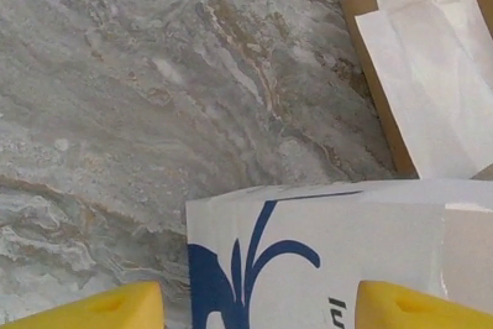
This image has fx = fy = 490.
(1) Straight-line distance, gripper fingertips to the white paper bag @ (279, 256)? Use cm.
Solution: 20.0 centimetres
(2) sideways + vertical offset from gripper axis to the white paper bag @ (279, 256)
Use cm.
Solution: right by 1.3 centimetres and down by 12.2 centimetres
